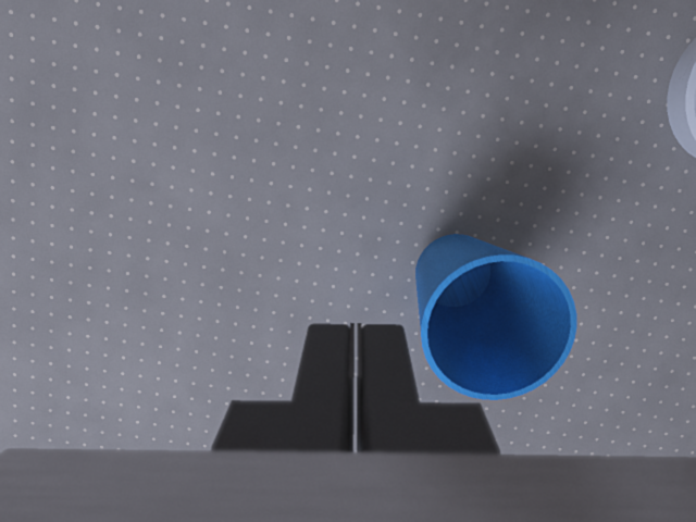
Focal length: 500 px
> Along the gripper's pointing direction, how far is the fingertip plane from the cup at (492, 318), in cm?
15.2 cm
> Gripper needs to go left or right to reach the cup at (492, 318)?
right
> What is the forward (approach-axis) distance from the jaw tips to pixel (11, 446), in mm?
172 mm
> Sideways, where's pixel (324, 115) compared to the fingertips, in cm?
left 2.0 cm
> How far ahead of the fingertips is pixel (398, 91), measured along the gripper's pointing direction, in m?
0.187 m
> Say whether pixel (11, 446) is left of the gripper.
yes
